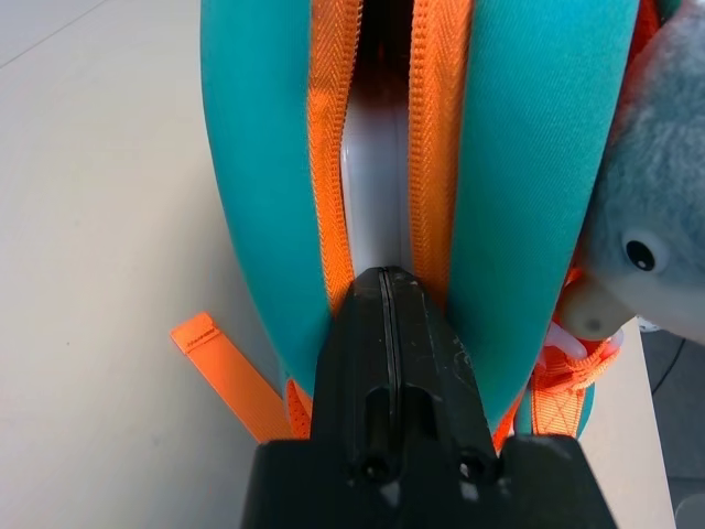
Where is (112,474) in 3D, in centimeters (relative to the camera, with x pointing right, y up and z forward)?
(-11.7, -10.1, 20.8)

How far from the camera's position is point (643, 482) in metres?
0.247

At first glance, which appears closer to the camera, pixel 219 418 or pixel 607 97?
pixel 607 97

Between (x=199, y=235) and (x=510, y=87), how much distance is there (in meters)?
0.266

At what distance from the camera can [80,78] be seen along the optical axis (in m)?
0.391

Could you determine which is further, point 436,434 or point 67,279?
point 67,279

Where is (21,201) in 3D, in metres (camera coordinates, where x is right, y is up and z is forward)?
(-0.231, 0.046, 0.297)

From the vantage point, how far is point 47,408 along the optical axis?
0.726 feet

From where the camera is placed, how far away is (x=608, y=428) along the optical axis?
26.5 cm

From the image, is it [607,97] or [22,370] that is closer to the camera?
[607,97]

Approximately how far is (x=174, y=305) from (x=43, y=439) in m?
0.093

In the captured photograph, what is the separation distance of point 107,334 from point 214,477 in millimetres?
105

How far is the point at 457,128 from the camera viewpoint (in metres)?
0.084

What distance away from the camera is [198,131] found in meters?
0.372

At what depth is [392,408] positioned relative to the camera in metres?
0.073

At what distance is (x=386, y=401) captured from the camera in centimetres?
7.4
